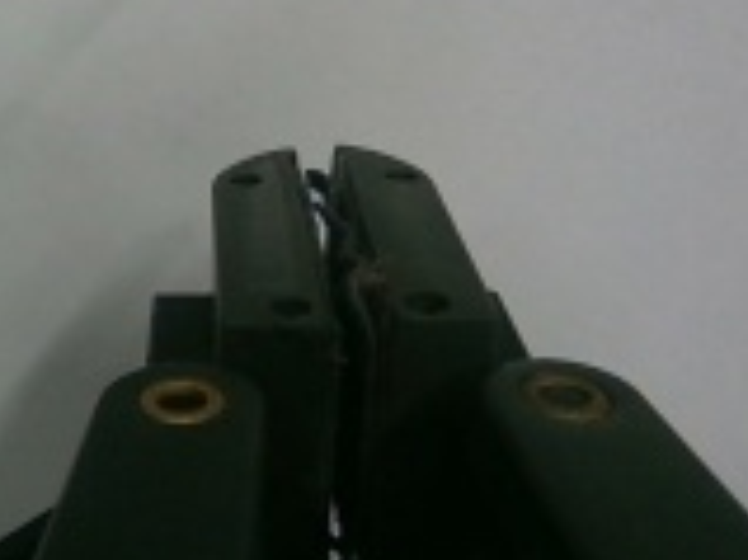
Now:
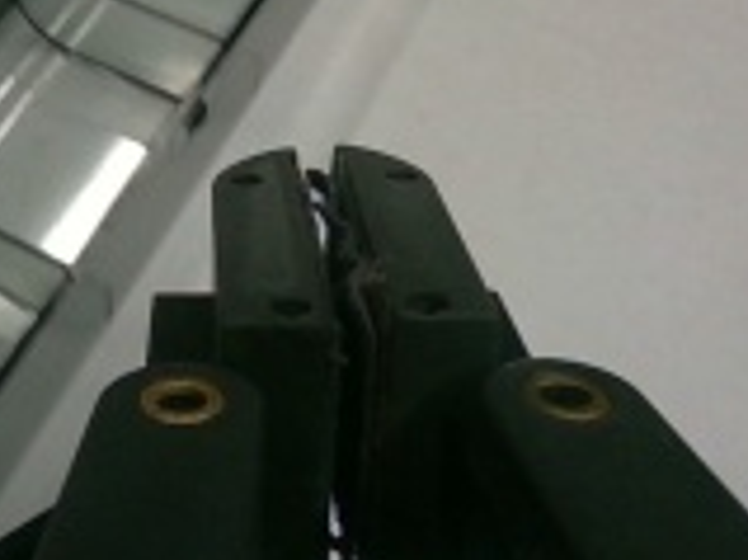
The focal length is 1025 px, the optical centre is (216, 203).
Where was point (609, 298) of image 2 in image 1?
out of view
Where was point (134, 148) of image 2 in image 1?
out of view
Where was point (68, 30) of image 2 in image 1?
out of view
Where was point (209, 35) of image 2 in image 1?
out of view
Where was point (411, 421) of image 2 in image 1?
on the gripper
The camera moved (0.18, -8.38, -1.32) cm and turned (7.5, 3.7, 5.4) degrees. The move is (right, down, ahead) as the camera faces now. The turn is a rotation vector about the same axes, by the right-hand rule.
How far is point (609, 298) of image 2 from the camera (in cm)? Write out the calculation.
Match in image 1: out of view, so can't triangulate
Estimated depth ≈ 20.8 cm
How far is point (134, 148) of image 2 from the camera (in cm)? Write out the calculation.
Match in image 1: out of view, so can't triangulate
Estimated depth ≈ 22.1 cm
